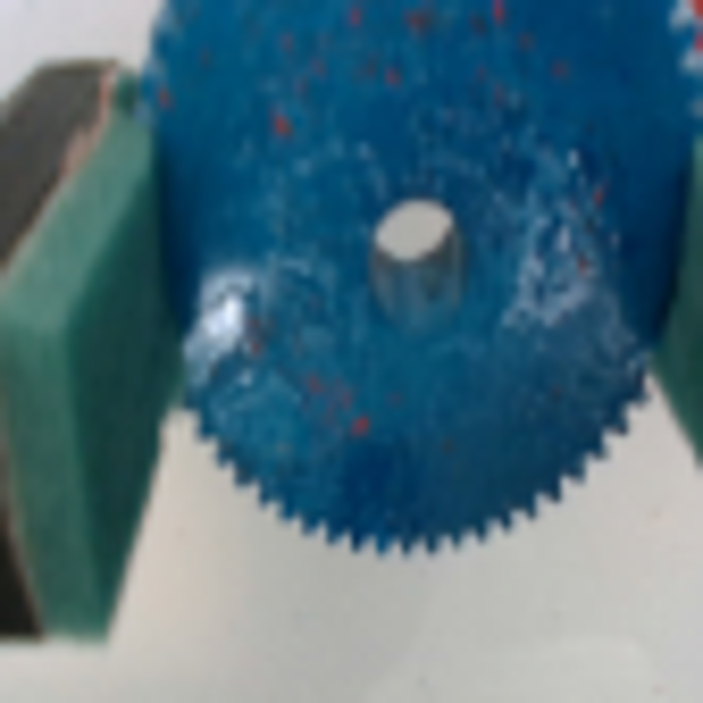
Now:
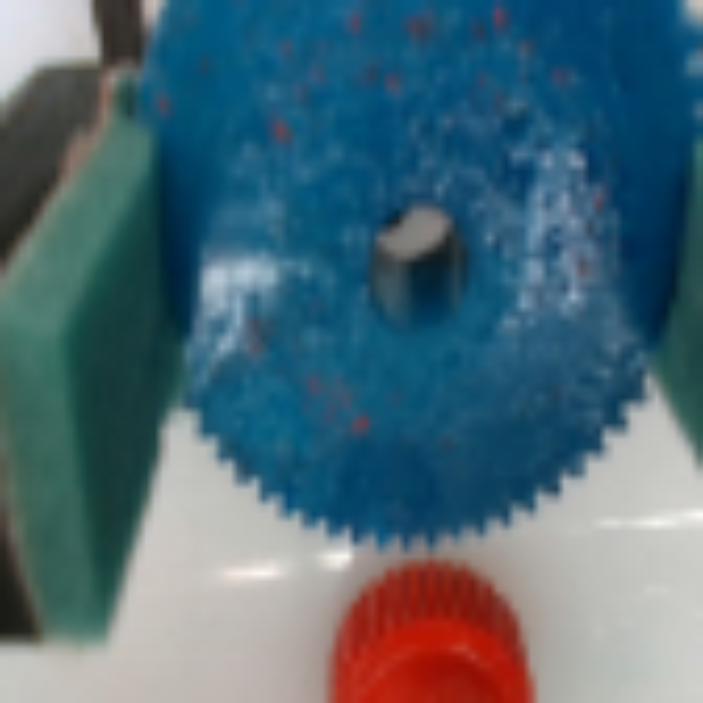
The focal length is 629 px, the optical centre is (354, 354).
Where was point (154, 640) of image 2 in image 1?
out of view
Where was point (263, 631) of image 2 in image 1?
out of view
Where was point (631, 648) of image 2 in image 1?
out of view
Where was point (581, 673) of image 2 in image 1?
out of view
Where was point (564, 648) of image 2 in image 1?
out of view
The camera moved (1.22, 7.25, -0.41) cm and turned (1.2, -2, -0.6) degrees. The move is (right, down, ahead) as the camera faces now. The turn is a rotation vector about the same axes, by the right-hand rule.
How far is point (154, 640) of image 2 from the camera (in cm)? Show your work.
In image 1: out of view, so can't triangulate
Depth by eye ≈ 38.1 cm
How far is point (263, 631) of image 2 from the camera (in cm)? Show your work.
In image 1: out of view, so can't triangulate
Depth by eye ≈ 37.6 cm
